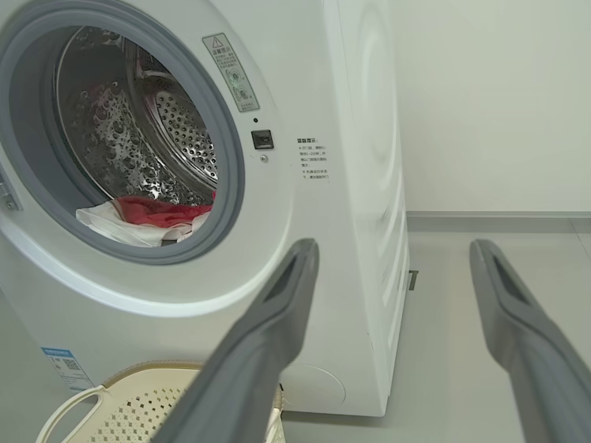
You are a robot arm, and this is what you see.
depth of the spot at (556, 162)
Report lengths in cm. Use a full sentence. By my estimate, the spot at (556, 162) is 85.9 centimeters from the camera.
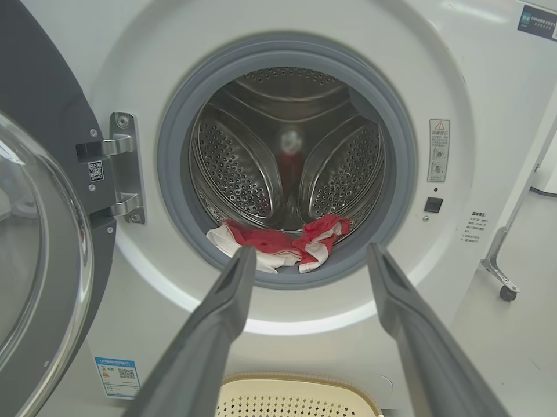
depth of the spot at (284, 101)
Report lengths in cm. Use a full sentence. By my estimate, the spot at (284, 101) is 58.9 centimeters from the camera.
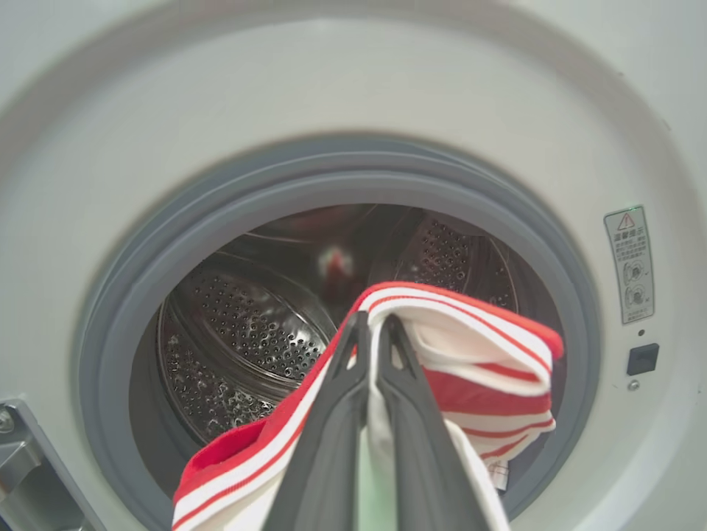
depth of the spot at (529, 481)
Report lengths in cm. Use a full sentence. By my estimate, the spot at (529, 481) is 23.4 centimeters from the camera.
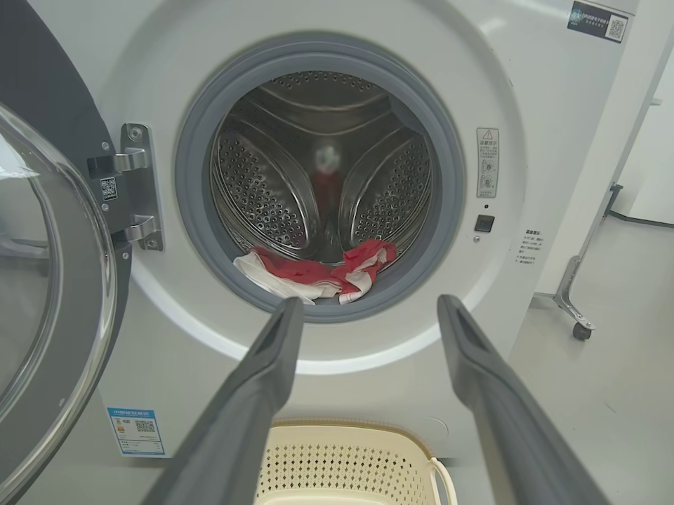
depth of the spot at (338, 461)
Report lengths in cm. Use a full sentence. By my estimate, the spot at (338, 461) is 49.4 centimeters from the camera.
